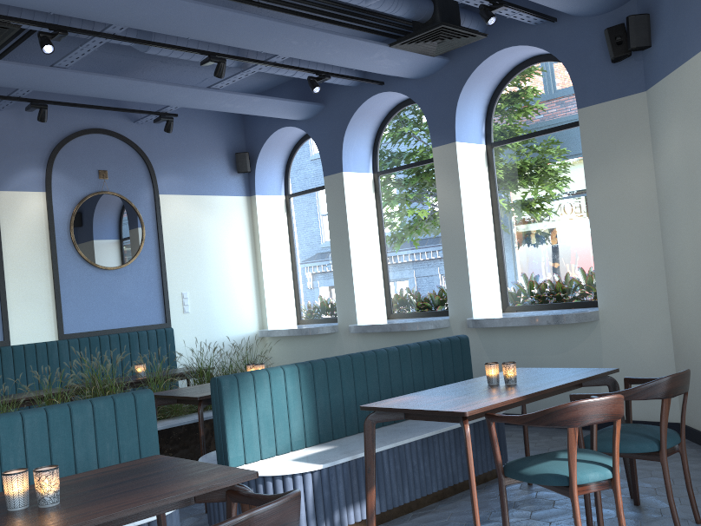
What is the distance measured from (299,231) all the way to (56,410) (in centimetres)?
642

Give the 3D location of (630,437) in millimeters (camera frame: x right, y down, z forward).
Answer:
(1414, 883, 3863)

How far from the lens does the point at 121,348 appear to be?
27.1 ft

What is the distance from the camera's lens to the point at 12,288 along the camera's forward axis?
7.63 m

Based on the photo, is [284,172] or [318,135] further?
[284,172]

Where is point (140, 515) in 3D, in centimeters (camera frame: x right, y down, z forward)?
(-68, 82, 250)

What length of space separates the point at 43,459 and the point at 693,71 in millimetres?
4572

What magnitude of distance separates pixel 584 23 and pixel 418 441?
3.81 metres

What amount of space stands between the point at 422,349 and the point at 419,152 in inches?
138

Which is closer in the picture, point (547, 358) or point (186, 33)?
point (186, 33)

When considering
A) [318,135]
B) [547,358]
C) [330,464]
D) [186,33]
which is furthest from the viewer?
[318,135]

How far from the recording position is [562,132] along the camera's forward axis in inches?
279

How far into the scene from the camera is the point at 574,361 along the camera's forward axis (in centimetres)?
653

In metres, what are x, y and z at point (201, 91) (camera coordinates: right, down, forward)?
(-1.45, -1.67, 7.56)

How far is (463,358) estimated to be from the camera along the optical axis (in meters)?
5.63

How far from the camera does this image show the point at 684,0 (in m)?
5.17

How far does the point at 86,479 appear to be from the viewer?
2.80 m

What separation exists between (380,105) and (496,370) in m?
4.78

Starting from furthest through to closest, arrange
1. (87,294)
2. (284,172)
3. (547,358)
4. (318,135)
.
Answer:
1. (284,172)
2. (318,135)
3. (87,294)
4. (547,358)

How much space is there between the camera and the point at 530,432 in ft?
21.5

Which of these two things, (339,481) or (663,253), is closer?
(339,481)

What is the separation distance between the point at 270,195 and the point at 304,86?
5.18ft

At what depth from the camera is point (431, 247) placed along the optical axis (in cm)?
827
